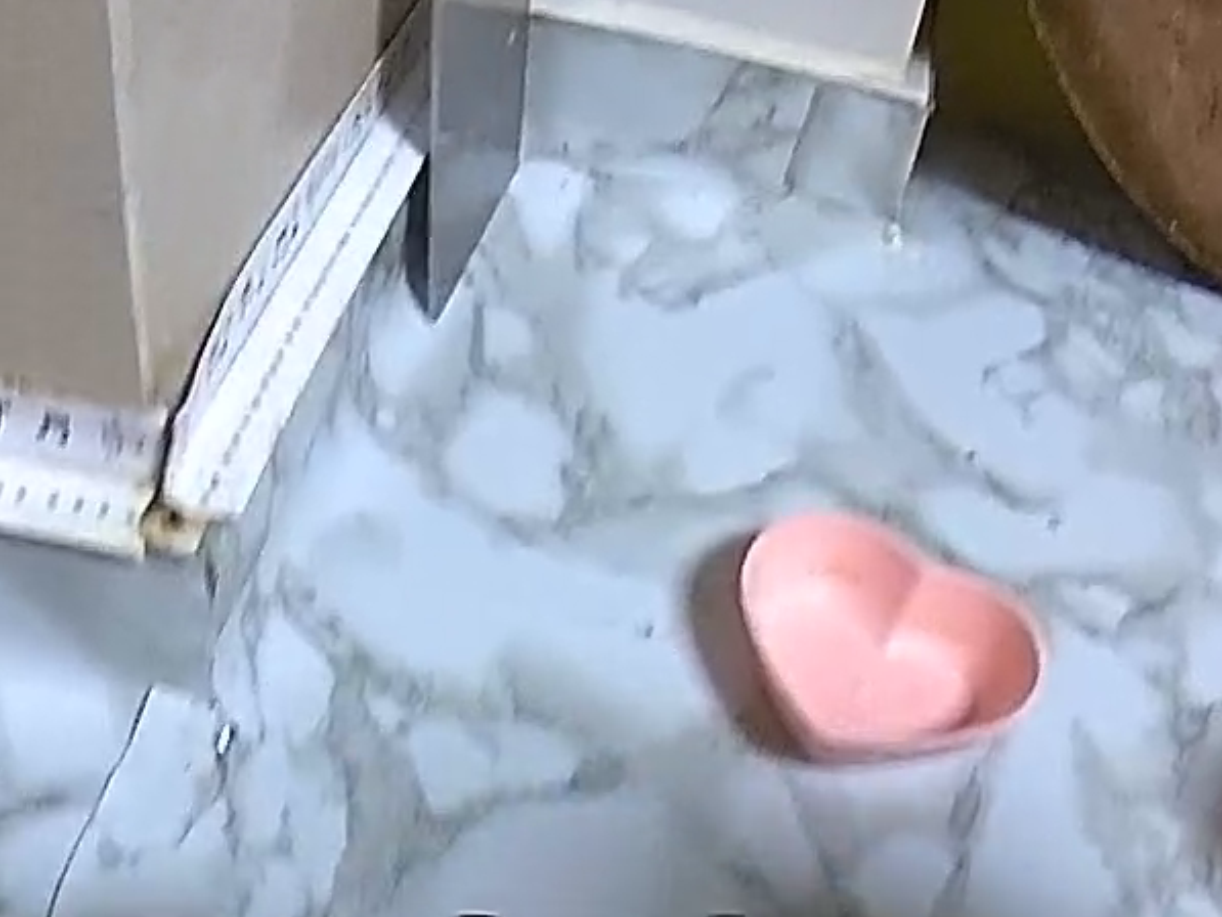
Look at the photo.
### Is the pink dish at [885, 649]'s width bigger than 0.03 m? Answer yes or no.
yes

### For this image, determine the depth of the pink dish at [885, 649].
0.383 m

